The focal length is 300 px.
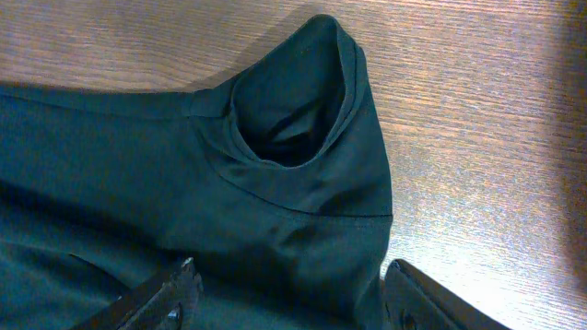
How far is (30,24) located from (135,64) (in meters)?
0.122

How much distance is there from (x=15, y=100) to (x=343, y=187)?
12.91 inches

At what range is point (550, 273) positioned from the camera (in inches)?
8.60

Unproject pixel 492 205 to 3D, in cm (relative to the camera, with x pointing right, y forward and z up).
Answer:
(14.9, 22.4, -3.0)

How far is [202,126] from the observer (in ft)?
0.836

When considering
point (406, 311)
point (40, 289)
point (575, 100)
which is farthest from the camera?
point (40, 289)

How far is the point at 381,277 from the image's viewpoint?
236 mm

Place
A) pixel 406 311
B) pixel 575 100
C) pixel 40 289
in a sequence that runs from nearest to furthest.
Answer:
pixel 406 311 < pixel 575 100 < pixel 40 289

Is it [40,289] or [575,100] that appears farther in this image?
[40,289]

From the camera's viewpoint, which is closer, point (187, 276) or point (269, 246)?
point (187, 276)

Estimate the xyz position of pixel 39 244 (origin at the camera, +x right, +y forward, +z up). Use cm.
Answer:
(-23.3, 26.9, -7.3)

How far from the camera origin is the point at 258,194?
249mm

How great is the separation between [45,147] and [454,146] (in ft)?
1.206

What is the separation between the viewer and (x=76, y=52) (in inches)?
10.95

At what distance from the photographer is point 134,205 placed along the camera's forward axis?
27.1 cm

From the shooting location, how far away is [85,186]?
0.914 feet

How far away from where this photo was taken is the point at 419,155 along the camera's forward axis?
0.232 meters

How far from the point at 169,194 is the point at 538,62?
311 mm

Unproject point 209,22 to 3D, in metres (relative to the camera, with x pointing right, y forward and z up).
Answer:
(-0.073, 0.257, 0.124)

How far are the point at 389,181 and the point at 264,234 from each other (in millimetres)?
110

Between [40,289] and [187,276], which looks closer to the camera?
[187,276]

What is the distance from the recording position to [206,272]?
260 millimetres

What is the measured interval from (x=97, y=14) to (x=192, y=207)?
7.97 inches
